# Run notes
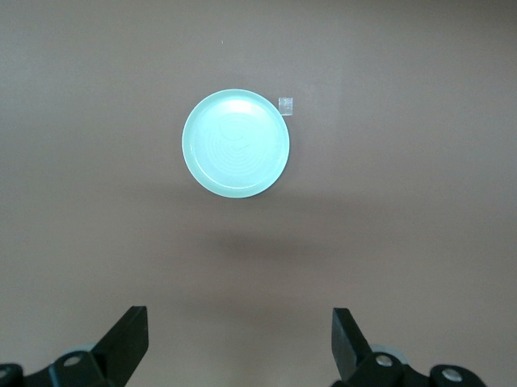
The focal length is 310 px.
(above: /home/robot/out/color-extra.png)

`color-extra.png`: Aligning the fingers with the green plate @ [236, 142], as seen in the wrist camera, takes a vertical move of 12.2 centimetres up.
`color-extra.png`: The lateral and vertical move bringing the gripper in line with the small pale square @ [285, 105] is 5.2 centimetres to the right and 18.6 centimetres up.
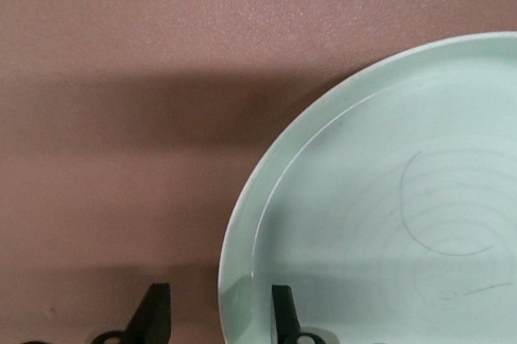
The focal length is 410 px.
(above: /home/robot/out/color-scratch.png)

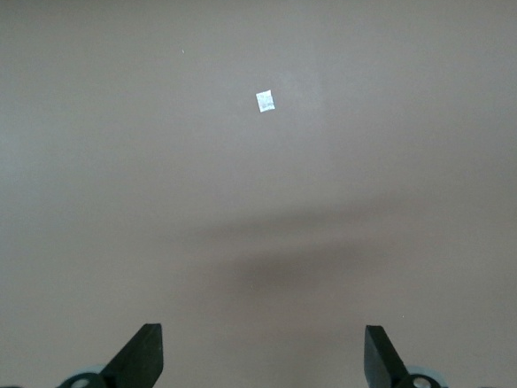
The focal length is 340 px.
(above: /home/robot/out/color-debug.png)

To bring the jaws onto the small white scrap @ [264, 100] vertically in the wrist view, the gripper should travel 19.0 centimetres up.
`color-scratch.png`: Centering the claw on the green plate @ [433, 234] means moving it 8.1 centimetres to the right and 3.3 centimetres up.
